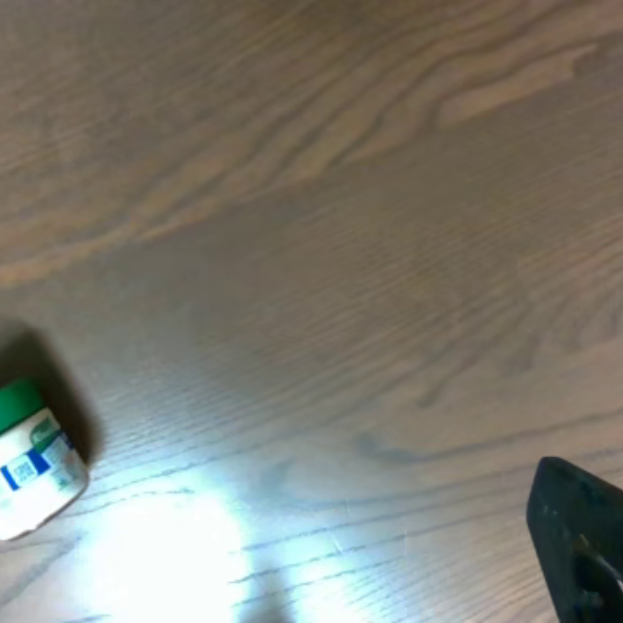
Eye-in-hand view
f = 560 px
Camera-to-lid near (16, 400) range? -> Around 0.349 m
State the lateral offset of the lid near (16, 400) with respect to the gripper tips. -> Left 0.138 m
